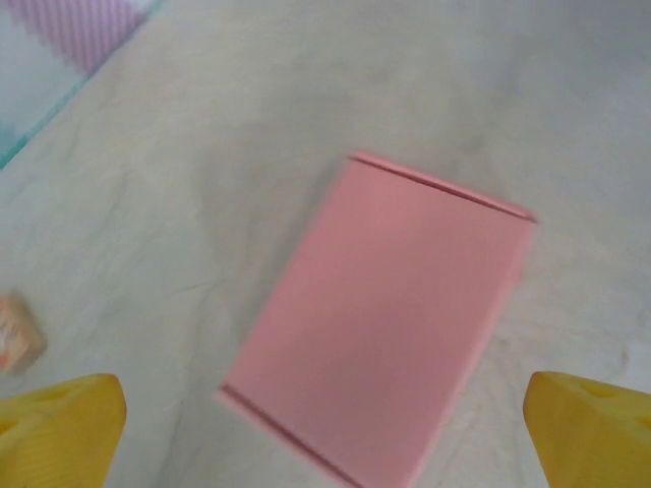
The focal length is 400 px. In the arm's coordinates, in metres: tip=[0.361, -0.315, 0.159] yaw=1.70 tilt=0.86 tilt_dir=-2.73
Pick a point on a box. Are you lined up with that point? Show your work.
Box: at (360, 353)
Spot straight below the gripper: (387, 395)
Gap right in the picture ≈ -0.012 m
Gap up in the picture ≈ 0.019 m
Picture right, in the arm's axes = (cos(yaw), sin(yaw)) = (cos(1.70), sin(1.70)) = (-0.129, 0.992)
Picture up, in the arm's axes = (-sin(yaw), cos(yaw)) = (-0.992, -0.129)
Move = gap right · picture right + gap up · picture up = -0.012 · (-0.129, 0.992) + 0.019 · (-0.992, -0.129) = (-0.017, -0.014) m
Goal = tip + move = (0.361, -0.315) + (-0.017, -0.014) = (0.344, -0.329) m
Length of the move = √((-0.017)² + (-0.014)²) = 0.022 m
Lined up (within 0.02 m)? 0.022 ≥ 0.02, so no
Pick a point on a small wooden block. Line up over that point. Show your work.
Small wooden block: at (21, 340)
Spot straight below the gripper: (387, 395)
Gap right in the picture ≈ -0.272 m
Gap up in the picture ≈ 0.039 m
Picture right, in the arm's axes = (cos(yaw), sin(yaw)) = (cos(1.70), sin(1.70)) = (-0.129, 0.992)
Picture up, in the arm's axes = (-sin(yaw), cos(yaw)) = (-0.992, -0.129)
Move = gap right · picture right + gap up · picture up = -0.272 · (-0.129, 0.992) + 0.039 · (-0.992, -0.129) = (-0.004, -0.275) m
Goal = tip + move = (0.361, -0.315) + (-0.004, -0.275) = (0.357, -0.590) m
Length of the move = √((-0.004)² + (-0.275)²) = 0.275 m
Already lined up (within 0.02 m)? 0.275 ≥ 0.02, so no
